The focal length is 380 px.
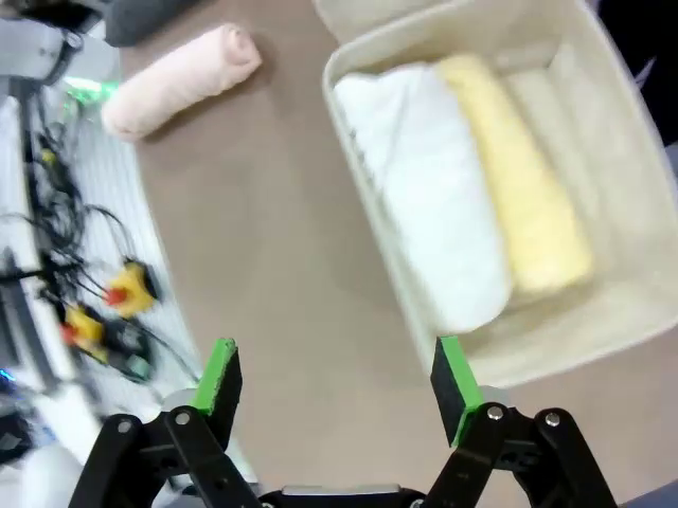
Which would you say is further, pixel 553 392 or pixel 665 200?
pixel 553 392

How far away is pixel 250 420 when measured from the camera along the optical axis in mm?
473

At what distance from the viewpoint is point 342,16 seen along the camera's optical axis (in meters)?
0.368

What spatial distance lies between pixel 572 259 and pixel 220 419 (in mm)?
289

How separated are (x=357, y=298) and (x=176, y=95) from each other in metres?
0.310

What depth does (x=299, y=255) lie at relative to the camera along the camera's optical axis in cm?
42.3

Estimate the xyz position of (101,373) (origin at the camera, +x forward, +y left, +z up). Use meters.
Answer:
(0.757, 0.561, -0.263)

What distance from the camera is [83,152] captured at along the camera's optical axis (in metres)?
0.708

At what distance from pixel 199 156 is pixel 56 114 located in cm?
59.1

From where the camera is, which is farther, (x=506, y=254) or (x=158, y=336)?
(x=158, y=336)

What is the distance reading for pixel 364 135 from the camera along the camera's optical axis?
257 millimetres

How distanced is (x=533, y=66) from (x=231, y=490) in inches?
15.94

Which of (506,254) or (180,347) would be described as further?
(180,347)

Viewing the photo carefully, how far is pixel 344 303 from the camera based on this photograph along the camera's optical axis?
41.3 centimetres

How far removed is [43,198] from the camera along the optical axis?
2.468 ft

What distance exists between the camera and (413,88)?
0.238 meters

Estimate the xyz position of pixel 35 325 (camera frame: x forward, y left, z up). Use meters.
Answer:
(0.803, 0.828, -0.175)

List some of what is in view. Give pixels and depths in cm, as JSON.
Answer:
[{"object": "pale yellow towel", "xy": [520, 181], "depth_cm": 28.8}, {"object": "white towel", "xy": [424, 201], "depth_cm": 26.3}]
